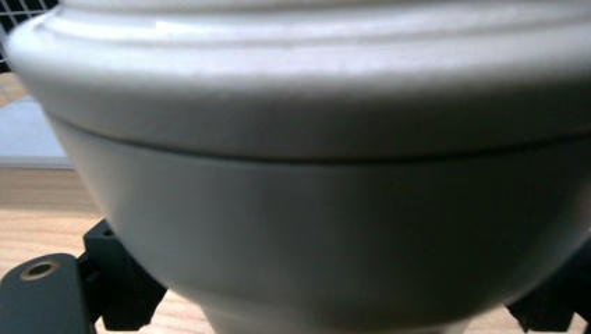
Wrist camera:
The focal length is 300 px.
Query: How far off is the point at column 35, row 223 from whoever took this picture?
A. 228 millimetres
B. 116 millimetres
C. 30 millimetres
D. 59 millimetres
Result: A.
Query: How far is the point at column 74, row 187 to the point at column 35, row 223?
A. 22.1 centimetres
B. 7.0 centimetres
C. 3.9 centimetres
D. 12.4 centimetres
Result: C.
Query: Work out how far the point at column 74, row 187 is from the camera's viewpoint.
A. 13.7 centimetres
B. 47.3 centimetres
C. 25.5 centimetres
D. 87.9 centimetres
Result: C.
